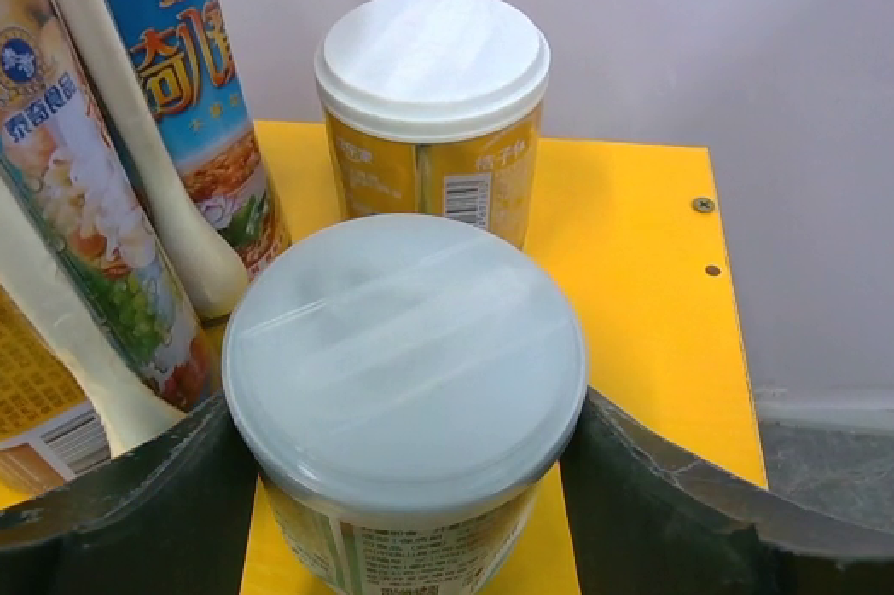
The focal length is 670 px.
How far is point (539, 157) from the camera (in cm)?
26.7
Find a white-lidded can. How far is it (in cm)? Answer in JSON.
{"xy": [430, 75], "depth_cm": 17.4}
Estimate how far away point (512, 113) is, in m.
0.174
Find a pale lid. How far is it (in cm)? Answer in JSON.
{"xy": [405, 360], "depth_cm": 12.0}
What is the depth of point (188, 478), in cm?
9.7
